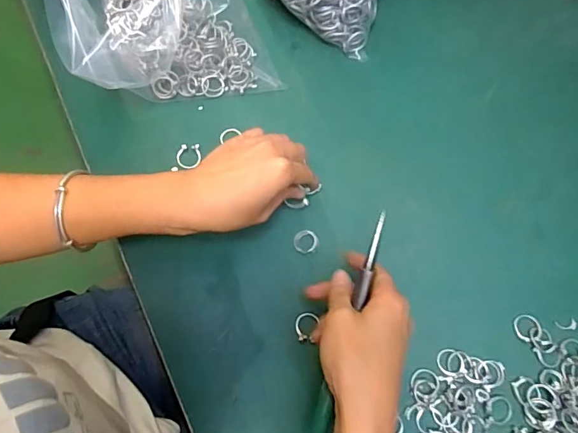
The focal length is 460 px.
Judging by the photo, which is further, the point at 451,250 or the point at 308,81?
the point at 308,81

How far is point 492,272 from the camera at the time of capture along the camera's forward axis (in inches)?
16.61

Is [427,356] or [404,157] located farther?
[404,157]

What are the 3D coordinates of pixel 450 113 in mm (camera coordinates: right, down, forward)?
(162, -105, 472)

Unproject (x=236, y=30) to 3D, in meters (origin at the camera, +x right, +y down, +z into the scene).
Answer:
(-0.055, -0.194, 0.467)

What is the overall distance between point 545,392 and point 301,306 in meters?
0.209

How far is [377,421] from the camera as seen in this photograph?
26.8 cm

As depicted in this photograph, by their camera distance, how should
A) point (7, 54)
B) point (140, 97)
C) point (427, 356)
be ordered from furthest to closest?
point (7, 54) > point (140, 97) > point (427, 356)

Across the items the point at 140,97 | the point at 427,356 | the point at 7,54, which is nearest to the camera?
the point at 427,356

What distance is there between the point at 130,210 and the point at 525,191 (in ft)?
1.193

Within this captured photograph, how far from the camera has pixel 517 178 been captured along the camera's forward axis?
1.499ft

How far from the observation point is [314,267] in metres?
0.404

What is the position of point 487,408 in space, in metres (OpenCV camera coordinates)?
(0.160, 0.155, 0.387)

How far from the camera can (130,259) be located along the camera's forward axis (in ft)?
1.296

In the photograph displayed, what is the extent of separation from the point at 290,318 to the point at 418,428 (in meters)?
0.133

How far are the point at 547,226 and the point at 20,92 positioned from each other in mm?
1316

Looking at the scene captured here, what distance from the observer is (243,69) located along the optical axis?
1.503 feet

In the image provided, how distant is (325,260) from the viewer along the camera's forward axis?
405 mm

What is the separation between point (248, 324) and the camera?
39.1 centimetres

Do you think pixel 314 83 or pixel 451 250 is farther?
pixel 314 83

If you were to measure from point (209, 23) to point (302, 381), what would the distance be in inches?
13.83

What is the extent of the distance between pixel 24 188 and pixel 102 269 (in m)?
0.239

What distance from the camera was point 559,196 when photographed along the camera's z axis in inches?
17.95
